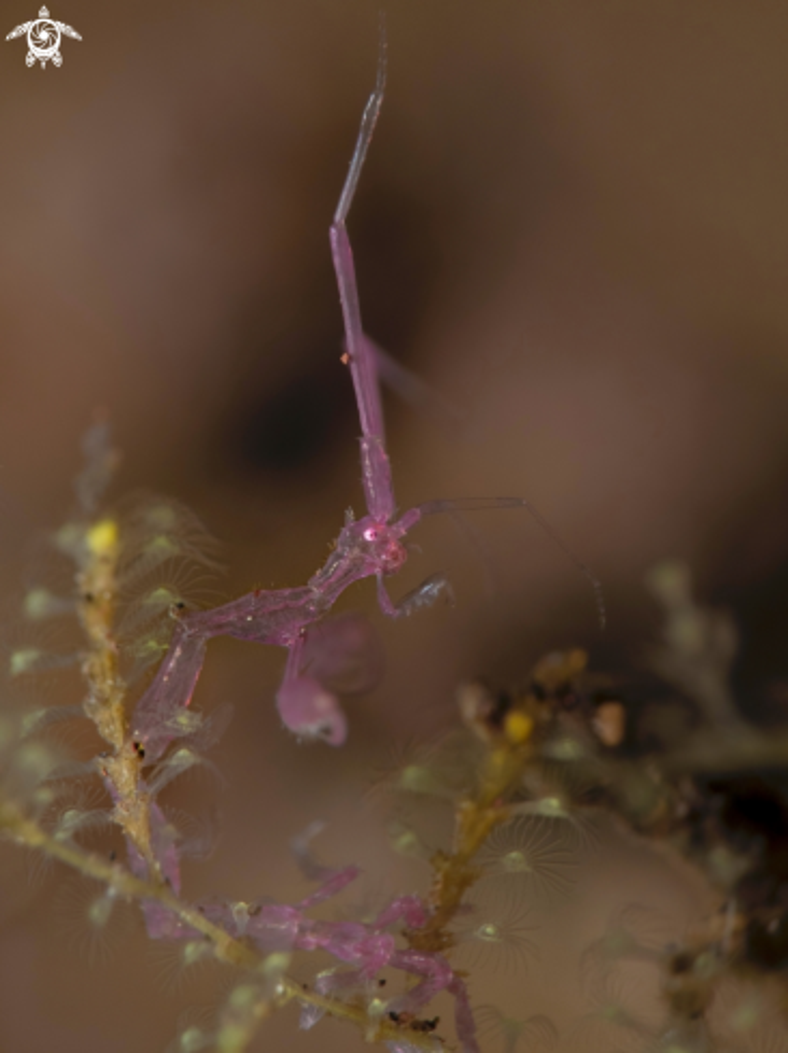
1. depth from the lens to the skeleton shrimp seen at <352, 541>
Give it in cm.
around 1.8 centimetres
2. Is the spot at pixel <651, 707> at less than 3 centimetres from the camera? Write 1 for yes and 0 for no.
1
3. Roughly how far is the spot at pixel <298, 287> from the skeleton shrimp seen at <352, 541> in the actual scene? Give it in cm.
around 0.5 centimetres
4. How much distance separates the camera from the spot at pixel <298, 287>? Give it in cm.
around 2.0 centimetres
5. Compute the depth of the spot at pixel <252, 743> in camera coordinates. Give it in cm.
around 1.9 centimetres
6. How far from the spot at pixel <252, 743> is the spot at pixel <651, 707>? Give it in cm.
around 0.7 centimetres
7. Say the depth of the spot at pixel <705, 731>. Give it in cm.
around 1.5 centimetres
